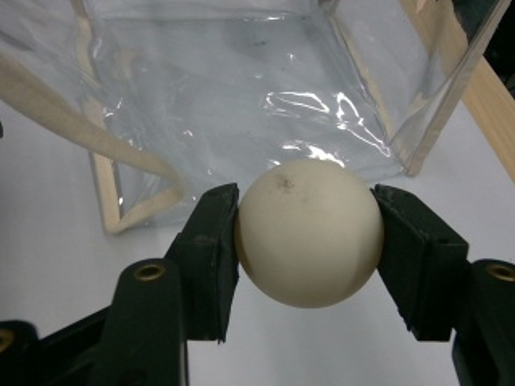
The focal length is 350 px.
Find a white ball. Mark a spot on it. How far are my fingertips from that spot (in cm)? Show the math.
Where the fingertips would meet: at (304, 212), depth ≈ 11.2 cm
White ball: at (309, 220), depth ≈ 6.8 cm
Forward = object depth − fingertip depth = 6.8 − 11.2 = -4.4 cm
Right of the fingertips ≈ -0.3 cm
Down from the fingertips ≈ -0.1 cm
Distance = √(forward² + right² + down²) = √((-4.4)² + (-0.3)² + (-0.1)²) = 4.4 cm
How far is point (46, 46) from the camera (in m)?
0.291
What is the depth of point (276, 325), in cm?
22.8
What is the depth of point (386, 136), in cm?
31.4
